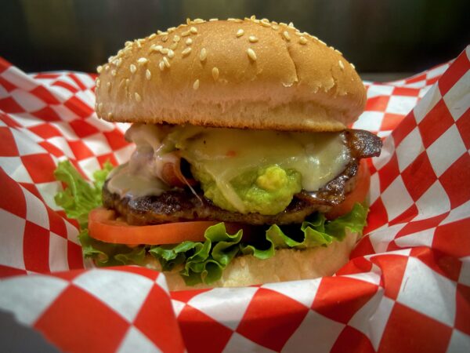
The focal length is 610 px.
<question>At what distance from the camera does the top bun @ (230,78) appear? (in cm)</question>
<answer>I'd estimate 23.2cm.</answer>
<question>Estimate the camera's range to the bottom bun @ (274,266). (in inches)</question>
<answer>10.0in from the camera.</answer>
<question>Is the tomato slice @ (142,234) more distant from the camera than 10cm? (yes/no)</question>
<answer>Yes.</answer>
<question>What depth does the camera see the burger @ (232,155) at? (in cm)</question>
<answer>About 25.3cm from the camera.</answer>
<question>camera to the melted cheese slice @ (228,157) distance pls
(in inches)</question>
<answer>It's 10.0in away.</answer>
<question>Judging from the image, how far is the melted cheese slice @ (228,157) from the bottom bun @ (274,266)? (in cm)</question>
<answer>Somewhere around 4.9cm.</answer>
